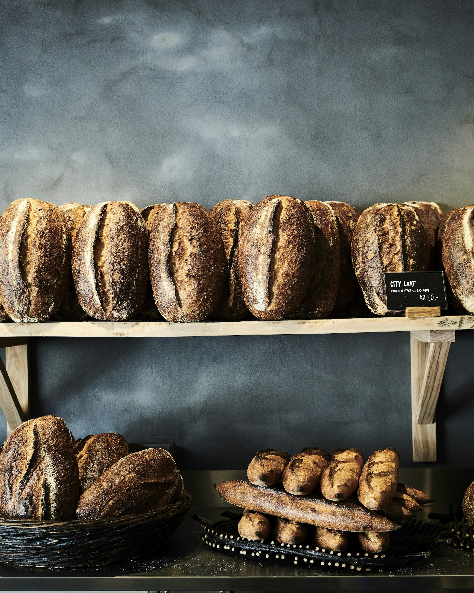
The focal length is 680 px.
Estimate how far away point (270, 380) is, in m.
1.832
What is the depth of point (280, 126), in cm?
182.2
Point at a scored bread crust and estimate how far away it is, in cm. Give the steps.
Position in the image: (277, 256)
Edges: (269, 319), (284, 195)
Apparent span = √((284 - 269)² + (319 - 195)²) = 125 px
Physical span ≈ 26.5 cm
Distance = focal length × physical span / apparent span = 680 × 26.5 / 125 = 144.2 cm
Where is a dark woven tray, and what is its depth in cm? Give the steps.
Position in the image: (316, 557)
Edges: (202, 539), (449, 542)
Apparent span = √((449 - 202)² + (542 - 539)²) = 247 px
Physical span ≈ 51.9 cm
Distance = focal length × physical span / apparent span = 680 × 51.9 / 247 = 142.9 cm
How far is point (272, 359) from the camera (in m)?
1.834
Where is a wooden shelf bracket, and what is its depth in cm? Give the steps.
Position in the image: (426, 386)
Edges: (420, 460), (431, 331)
Apparent span = √((431 - 420)² + (460 - 331)²) = 129 px
Physical span ≈ 33.4 cm
Distance = focal length × physical span / apparent span = 680 × 33.4 / 129 = 176.1 cm
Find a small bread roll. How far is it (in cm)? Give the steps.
Position in the image: (342, 474)
Edges: (329, 500), (355, 449)
Apparent span = √((355 - 329)² + (500 - 449)²) = 57 px
Physical span ≈ 12.1 cm
Distance = focal length × physical span / apparent span = 680 × 12.1 / 57 = 144.4 cm
